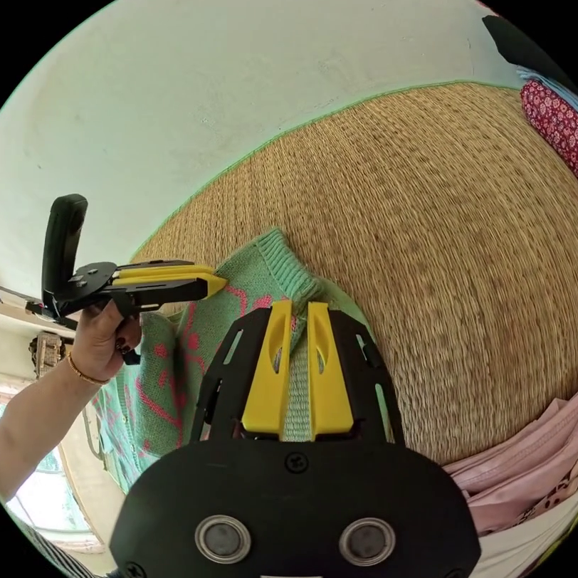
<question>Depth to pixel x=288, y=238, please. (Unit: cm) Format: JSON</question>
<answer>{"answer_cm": 27.5}</answer>
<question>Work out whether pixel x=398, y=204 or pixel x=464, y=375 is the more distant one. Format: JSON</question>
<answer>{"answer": "pixel x=398, y=204"}</answer>
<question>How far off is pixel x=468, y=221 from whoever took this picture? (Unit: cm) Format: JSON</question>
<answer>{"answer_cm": 16.3}</answer>
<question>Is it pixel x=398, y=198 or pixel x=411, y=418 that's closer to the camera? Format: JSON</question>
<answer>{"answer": "pixel x=411, y=418"}</answer>
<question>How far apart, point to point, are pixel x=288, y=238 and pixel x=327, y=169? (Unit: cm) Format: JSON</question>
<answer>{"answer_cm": 13.0}</answer>
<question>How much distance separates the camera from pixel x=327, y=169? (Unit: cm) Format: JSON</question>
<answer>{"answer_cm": 27.7}</answer>
